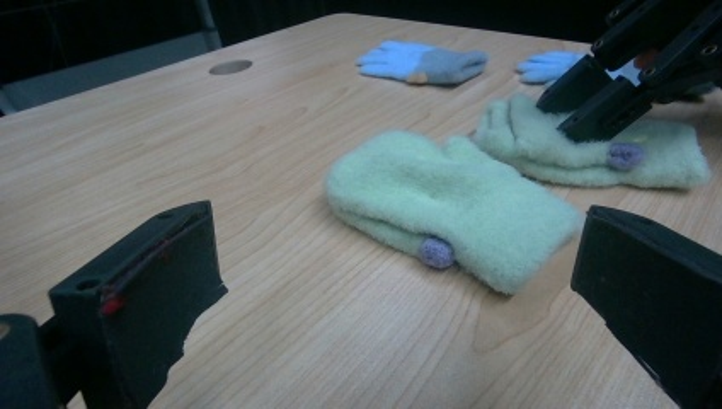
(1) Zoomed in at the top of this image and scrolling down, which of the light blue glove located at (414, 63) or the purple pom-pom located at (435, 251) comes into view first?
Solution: The light blue glove
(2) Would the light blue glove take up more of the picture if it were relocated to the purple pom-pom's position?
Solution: Yes
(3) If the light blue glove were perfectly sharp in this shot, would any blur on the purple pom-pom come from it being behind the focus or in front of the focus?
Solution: In front of the focus
